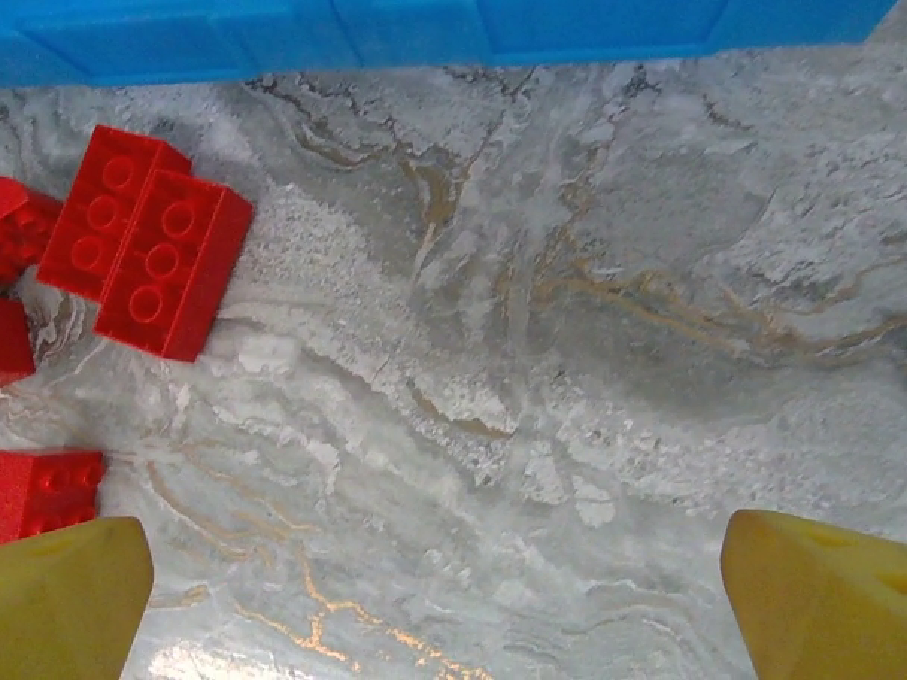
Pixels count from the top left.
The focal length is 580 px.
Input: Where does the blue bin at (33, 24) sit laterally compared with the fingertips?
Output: 13.4 centimeters left
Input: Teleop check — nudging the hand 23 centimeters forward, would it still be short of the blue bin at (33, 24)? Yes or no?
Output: no
